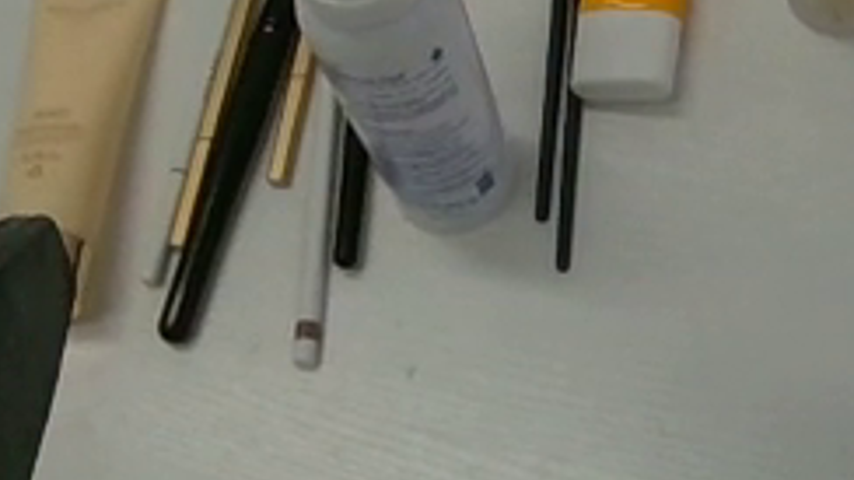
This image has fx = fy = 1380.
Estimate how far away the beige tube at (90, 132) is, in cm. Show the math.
True size ≈ 4.2 cm
Endpoints: (14, 116), (134, 142)
Size in the image = √((134 − 14)² + (142 − 116)²) = 123 px
Depth = focal length × true size ÷ size in the image = 1380 × 4.2 ÷ 123 = 47.1 cm
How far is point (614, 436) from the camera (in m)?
0.411
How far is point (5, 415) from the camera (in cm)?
12.9
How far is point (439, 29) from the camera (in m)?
0.357
